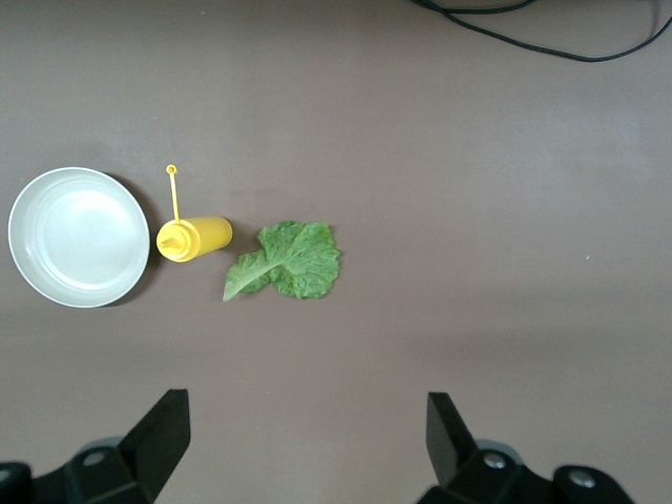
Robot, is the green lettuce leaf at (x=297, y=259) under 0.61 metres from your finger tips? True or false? true
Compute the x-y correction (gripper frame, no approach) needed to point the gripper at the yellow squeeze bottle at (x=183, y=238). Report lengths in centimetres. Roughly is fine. left by 15 centimetres, up by 4 centimetres
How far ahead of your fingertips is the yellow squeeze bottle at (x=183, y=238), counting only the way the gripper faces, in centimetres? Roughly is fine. 28 centimetres
